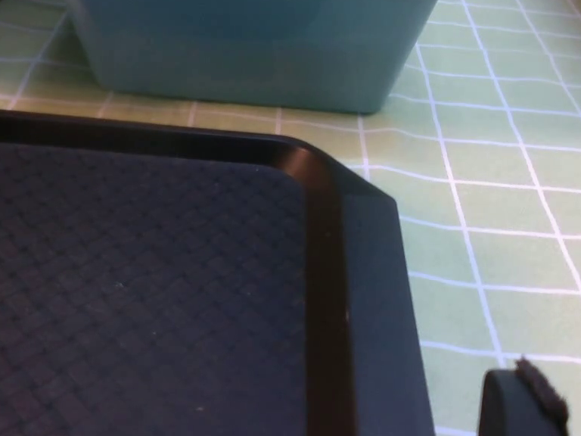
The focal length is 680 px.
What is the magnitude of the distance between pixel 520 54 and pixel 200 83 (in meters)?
0.224

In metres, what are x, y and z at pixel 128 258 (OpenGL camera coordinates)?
(-0.068, -0.017, -0.292)

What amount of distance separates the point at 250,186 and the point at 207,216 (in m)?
0.030

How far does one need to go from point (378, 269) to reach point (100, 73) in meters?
0.201

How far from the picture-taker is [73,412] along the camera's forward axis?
237mm

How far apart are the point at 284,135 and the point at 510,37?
20.7 cm

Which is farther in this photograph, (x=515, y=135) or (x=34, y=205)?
(x=515, y=135)

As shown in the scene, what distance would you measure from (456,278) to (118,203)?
155 mm

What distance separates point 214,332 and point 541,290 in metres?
0.143

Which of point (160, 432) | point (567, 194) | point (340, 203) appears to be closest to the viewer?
point (160, 432)

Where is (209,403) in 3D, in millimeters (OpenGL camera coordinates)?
(-29, -65, -242)

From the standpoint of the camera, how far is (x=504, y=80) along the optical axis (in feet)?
1.415

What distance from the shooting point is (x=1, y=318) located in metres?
0.265

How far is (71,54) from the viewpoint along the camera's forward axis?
0.414 metres

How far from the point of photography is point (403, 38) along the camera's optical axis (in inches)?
13.55

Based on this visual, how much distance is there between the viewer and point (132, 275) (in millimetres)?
284

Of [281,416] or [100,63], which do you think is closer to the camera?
[281,416]

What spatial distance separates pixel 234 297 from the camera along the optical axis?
28.0 centimetres

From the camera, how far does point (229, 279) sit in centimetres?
28.7

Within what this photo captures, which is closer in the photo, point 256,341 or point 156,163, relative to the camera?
point 256,341

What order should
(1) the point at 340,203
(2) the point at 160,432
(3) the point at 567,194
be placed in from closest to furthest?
1. (2) the point at 160,432
2. (1) the point at 340,203
3. (3) the point at 567,194

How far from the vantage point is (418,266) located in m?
0.302

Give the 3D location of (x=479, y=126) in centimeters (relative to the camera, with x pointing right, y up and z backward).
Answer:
(10.8, 5.2, -39.0)
